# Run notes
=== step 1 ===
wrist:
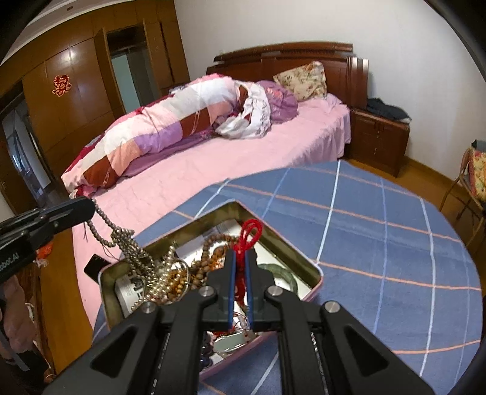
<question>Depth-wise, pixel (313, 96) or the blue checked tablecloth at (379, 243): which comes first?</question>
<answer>the blue checked tablecloth at (379, 243)</answer>
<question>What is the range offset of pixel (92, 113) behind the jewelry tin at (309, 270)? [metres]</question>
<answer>approx. 1.54 m</answer>
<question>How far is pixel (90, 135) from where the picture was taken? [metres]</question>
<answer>approx. 1.80 m</answer>
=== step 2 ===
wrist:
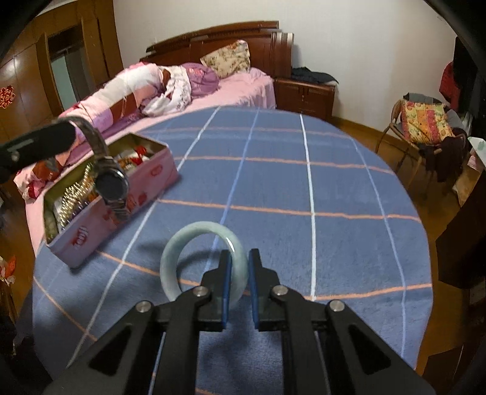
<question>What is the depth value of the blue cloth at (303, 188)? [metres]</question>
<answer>approx. 0.21 m</answer>
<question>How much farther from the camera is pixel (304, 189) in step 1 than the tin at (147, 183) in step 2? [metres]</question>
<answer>0.08 m</answer>
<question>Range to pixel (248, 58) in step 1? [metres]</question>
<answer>approx. 1.63 m</answer>
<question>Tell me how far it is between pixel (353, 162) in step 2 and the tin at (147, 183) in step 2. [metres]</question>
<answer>approx. 0.28 m</answer>
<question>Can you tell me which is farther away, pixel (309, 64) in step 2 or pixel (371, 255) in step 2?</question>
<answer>pixel (309, 64) in step 2</answer>
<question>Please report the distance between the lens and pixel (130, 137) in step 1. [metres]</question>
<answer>approx. 0.71 m</answer>
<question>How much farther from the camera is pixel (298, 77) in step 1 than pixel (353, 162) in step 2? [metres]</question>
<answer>1.01 m</answer>
